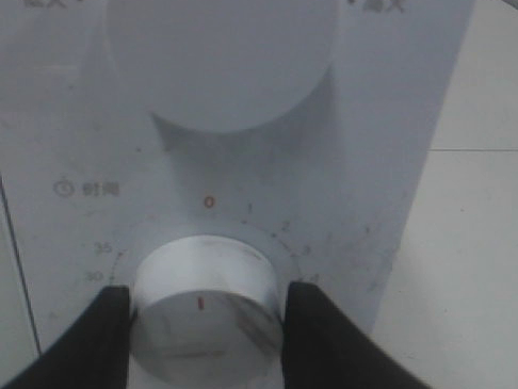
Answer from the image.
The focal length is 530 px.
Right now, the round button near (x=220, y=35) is 66 mm from the gripper tips.
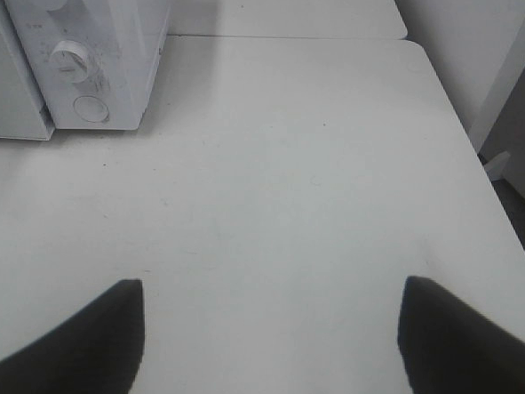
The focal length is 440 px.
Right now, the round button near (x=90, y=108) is 436 mm from the gripper tips.
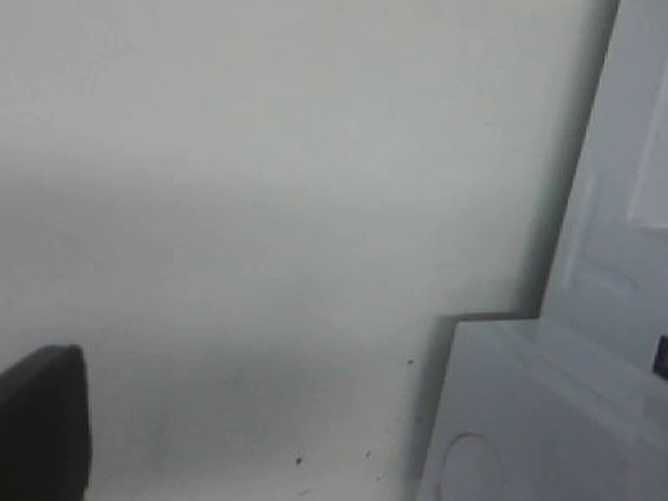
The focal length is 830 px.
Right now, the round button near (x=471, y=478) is 167 mm from the gripper tips.
